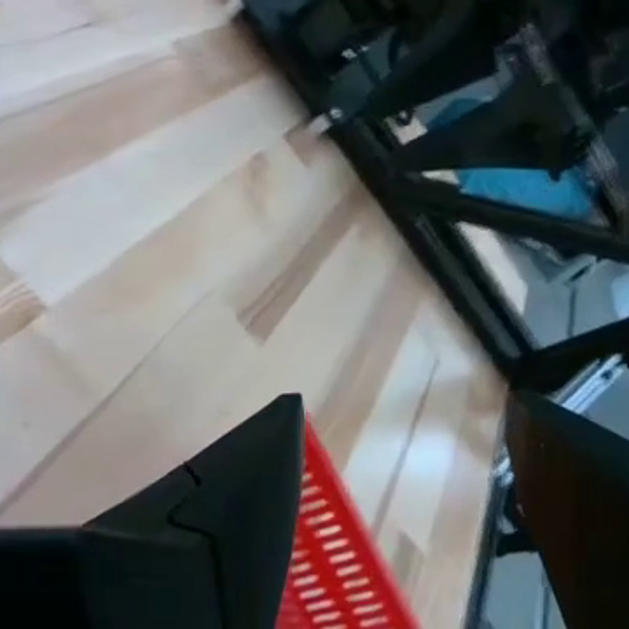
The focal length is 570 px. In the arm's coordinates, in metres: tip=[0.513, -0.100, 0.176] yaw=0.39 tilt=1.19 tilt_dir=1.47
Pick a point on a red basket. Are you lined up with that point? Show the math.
Red basket: at (341, 594)
Spot straight below the gripper: (15, 551)
Gap right in the picture ≈ 0.137 m
Gap up in the picture ≈ 0.000 m
Picture right, in the arm's axes = (cos(yaw), sin(yaw)) = (cos(0.39), sin(0.39)) = (0.925, 0.380)
Picture up, in the arm's axes = (-sin(yaw), cos(yaw)) = (-0.380, 0.925)
Move = gap right * picture right + gap up * picture up = 0.137 * (0.925, 0.380) + 0.000 * (-0.380, 0.925) = (0.127, 0.052) m
Target = tip + move = (0.513, -0.100) + (0.127, 0.052) = (0.640, -0.048) m
Length of the move = sqrt(0.127^2 + 0.052^2) = 0.137 m
Lined up (within 0.02 m)? 0.137 >= 0.02, so no
